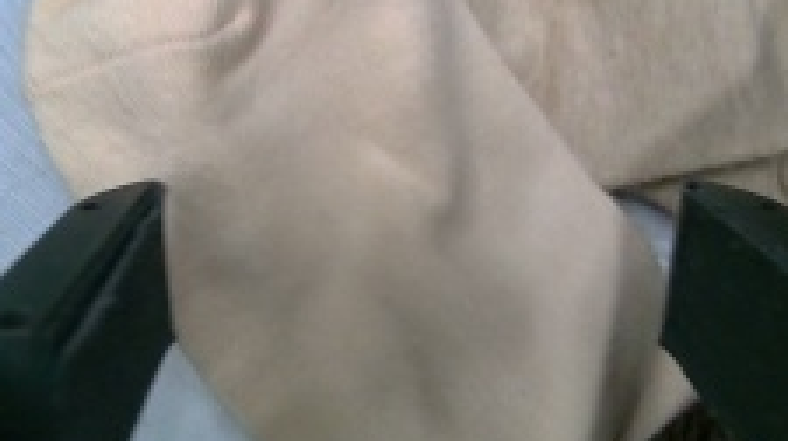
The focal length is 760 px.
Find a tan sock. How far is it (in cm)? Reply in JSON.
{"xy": [418, 281], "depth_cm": 12.2}
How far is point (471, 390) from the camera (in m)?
0.119
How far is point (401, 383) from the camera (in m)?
0.119
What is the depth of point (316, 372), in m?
0.120
